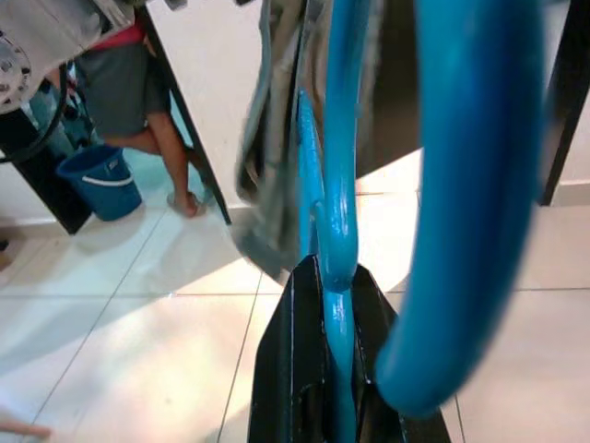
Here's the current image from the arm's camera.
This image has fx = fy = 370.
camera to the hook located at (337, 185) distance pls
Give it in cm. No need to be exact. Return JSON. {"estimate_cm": 8}
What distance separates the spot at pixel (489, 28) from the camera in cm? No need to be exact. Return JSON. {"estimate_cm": 5}
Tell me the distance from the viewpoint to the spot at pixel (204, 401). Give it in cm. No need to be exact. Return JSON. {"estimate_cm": 88}
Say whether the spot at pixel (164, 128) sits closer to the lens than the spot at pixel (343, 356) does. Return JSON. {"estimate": false}
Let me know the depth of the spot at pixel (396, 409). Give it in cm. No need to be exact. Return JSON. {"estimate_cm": 6}
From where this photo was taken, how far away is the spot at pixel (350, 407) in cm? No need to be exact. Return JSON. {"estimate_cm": 7}
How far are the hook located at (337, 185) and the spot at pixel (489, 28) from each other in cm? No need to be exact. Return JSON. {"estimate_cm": 4}
